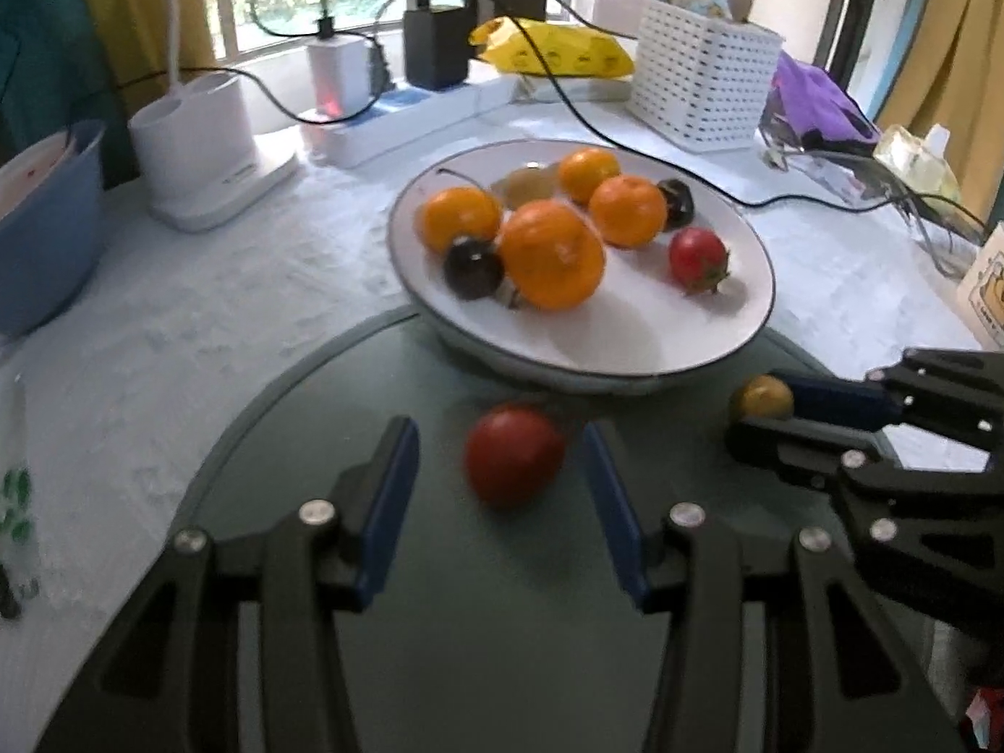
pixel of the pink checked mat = no pink checked mat visible
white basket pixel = (x=703, y=77)
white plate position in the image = (x=645, y=334)
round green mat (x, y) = (x=500, y=649)
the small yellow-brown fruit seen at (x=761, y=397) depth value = 13.3 cm
